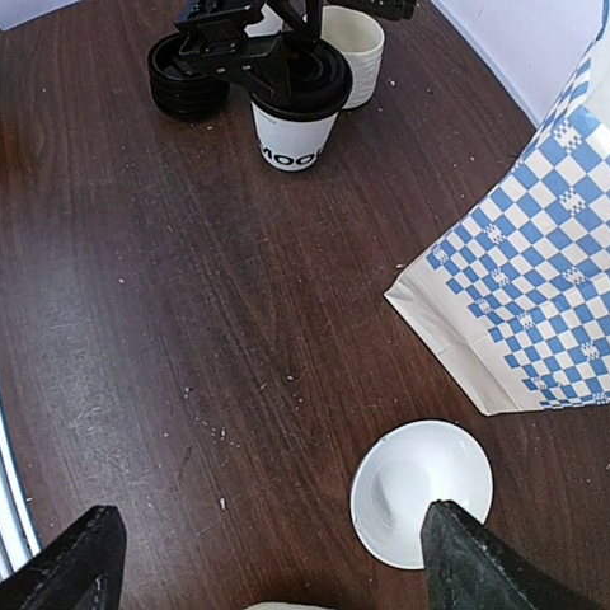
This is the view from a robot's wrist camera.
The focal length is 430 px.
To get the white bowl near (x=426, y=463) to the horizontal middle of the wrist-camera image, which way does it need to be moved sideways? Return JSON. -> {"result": "left"}
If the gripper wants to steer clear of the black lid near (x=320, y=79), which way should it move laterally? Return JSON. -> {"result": "left"}
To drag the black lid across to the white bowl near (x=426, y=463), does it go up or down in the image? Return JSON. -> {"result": "down"}
